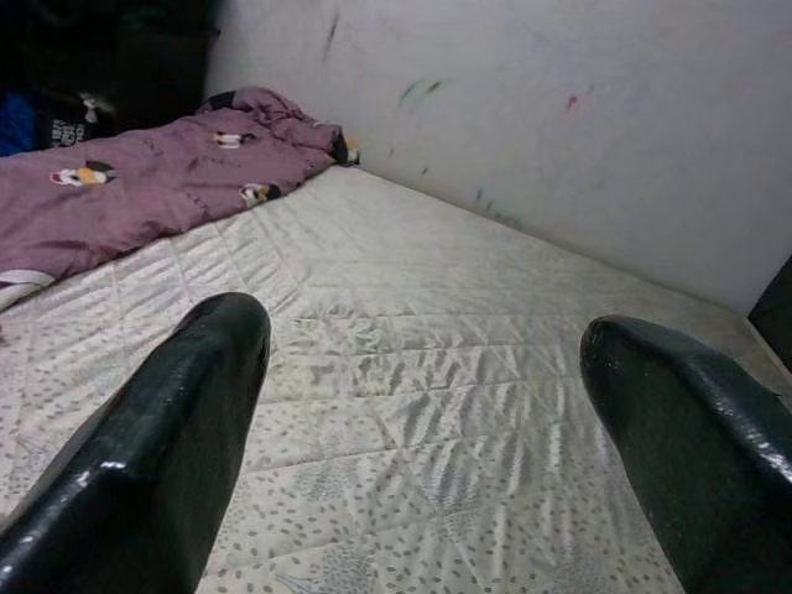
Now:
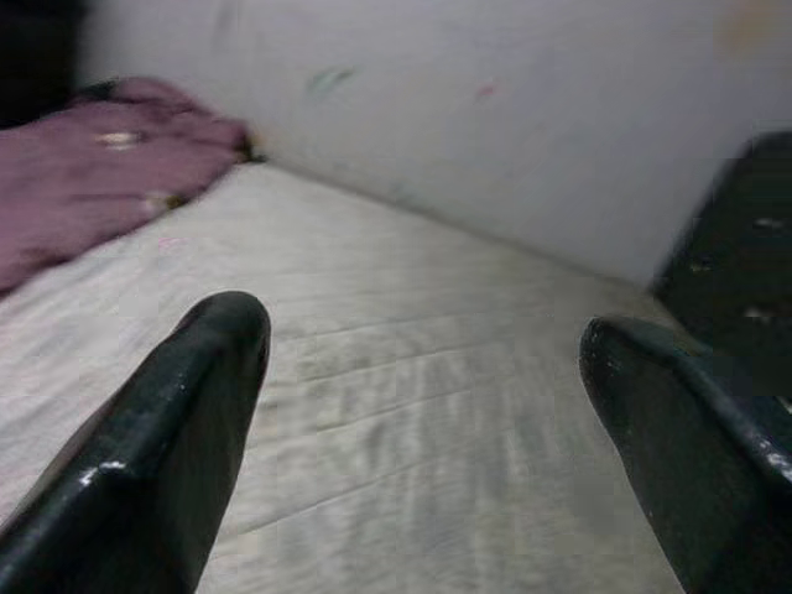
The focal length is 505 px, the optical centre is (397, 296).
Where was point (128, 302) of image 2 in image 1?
[218, 272]
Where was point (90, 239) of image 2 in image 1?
[197, 219]
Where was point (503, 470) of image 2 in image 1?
[539, 458]
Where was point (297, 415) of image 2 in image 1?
[347, 380]
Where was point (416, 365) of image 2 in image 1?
[468, 354]
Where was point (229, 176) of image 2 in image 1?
[322, 175]
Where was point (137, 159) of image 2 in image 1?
[244, 156]
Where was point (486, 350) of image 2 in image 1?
[545, 350]
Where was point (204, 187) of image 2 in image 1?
[297, 183]
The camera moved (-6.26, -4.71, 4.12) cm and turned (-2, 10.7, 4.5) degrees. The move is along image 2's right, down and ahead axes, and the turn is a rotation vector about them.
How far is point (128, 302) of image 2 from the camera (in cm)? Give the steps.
Same point in image 1: (218, 272)
Lens distortion: small
Corrected for the turn = (218, 272) rotated by (2, -10.7, -4.5) degrees = (100, 271)
Shift in y = 271 − 302 = -31 px
Pixels from centre = 271 − 296 = -25 px
Depth = (focal length × move down − pixels from centre × move ahead) / shift = (505 × (-4.71) − (-25) × 4.12) / (-31) = (-2378.55 − (-103)) / (-31) = -2275.55 / (-31) = 73.4 cm
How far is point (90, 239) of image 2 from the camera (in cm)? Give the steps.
Same point in image 1: (197, 219)
Lens distortion: small
Corrected for the turn = (197, 219) rotated by (2, -10.7, -4.5) degrees = (69, 214)
Shift in y = 214 − 239 = -25 px
Pixels from centre = 214 − 296 = -82 px
Depth = (focal length × move down − pixels from centre × move ahead) / shift = (505 × (-4.71) − (-82) × 4.12) / (-25) = (-2378.55 − (-337.84)) / (-25) = -2040.71 / (-25) = 81.6 cm
